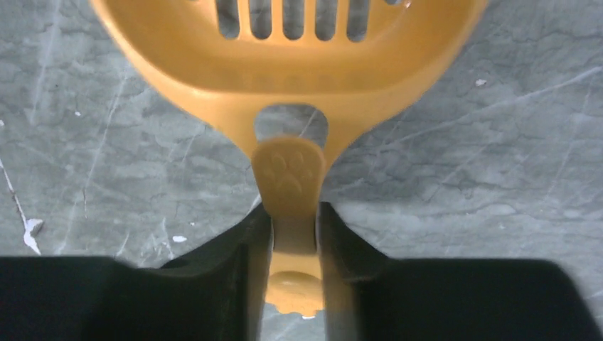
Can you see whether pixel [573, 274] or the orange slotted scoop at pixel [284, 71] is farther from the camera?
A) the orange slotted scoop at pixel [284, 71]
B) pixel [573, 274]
B)
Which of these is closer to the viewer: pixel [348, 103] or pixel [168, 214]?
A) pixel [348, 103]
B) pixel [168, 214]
A)
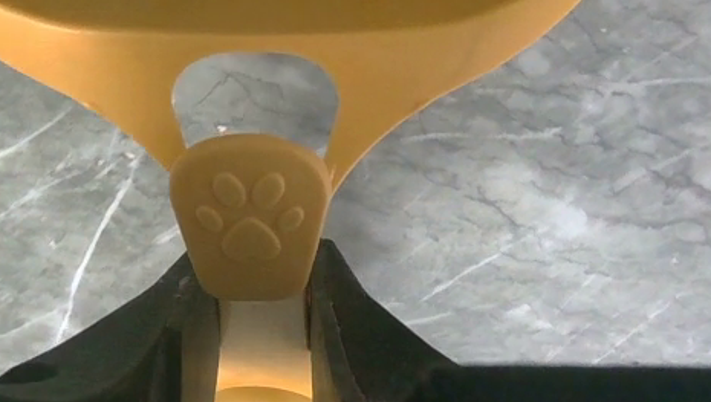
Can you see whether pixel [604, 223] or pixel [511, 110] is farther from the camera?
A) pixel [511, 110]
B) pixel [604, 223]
B)
